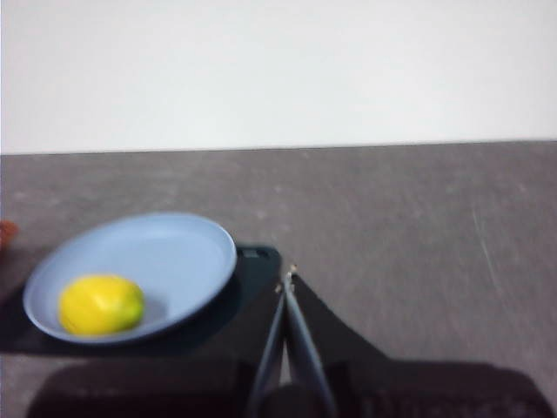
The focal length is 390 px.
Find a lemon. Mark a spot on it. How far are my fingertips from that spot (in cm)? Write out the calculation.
Where the fingertips would meet: pixel (288, 302), depth ≈ 12.3 cm
Lemon: pixel (100, 305), depth ≈ 31.1 cm
Ahead = object depth - fingertip depth = 31.1 - 12.3 = 18.8 cm
Right of the fingertips ≈ -14.7 cm
Down from the fingertips ≈ 4.7 cm
Total distance = √(ahead² + right² + down²) = √(18.8² + (-14.7)² + 4.7²) = 24.3 cm
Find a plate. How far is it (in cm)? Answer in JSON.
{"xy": [175, 252], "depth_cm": 43.9}
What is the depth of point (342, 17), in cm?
65.6
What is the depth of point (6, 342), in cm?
34.6
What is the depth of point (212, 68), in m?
0.707
